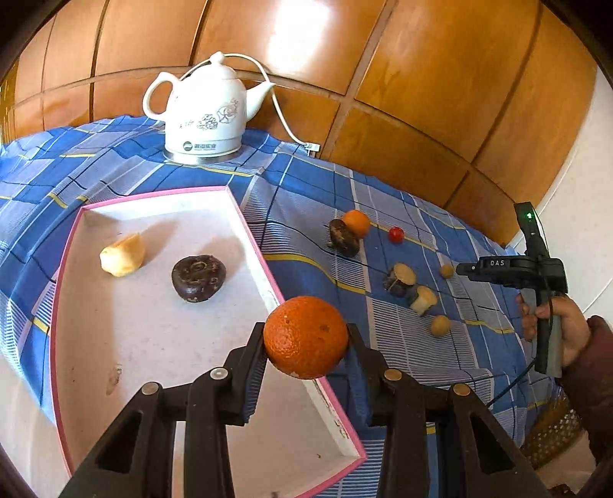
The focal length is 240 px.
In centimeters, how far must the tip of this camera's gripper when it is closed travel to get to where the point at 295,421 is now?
7.5

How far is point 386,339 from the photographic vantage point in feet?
0.718

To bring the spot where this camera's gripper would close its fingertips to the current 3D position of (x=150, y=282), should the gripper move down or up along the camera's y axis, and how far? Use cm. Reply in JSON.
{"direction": "up", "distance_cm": 2.1}

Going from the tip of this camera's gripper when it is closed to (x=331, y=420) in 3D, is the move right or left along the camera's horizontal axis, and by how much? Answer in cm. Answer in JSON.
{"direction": "right", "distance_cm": 1.9}

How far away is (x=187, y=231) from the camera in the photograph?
0.228 metres

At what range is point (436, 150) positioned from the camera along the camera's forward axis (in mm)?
479

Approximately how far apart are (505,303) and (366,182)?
418mm

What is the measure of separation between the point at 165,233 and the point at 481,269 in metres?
0.375

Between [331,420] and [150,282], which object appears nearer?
[331,420]

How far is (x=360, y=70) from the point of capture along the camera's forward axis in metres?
0.368

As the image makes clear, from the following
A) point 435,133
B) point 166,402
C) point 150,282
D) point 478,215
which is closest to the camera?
point 166,402

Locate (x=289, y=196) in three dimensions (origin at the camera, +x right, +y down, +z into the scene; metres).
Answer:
(-0.022, -0.103, 0.333)

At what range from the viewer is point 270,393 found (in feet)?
0.494

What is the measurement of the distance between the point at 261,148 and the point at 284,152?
0.168 feet

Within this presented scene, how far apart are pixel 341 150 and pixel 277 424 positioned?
0.556 m

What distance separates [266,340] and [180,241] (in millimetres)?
171

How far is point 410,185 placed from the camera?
22.11 inches

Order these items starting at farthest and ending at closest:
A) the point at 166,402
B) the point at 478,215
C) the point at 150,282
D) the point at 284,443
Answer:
the point at 478,215 → the point at 150,282 → the point at 284,443 → the point at 166,402

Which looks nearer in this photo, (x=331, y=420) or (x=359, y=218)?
(x=331, y=420)

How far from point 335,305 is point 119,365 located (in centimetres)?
19.3

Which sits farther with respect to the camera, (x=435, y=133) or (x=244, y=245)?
(x=435, y=133)

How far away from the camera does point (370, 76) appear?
37.2cm

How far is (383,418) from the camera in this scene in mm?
63

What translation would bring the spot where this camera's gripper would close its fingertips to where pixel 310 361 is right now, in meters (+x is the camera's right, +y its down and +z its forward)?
(0.003, 0.003, -0.040)

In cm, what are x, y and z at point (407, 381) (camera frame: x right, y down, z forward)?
(3.7, 4.1, 7.1)

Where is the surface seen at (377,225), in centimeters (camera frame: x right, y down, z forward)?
(12.3, -7.1, 37.6)

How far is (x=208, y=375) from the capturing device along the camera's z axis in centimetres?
7.3
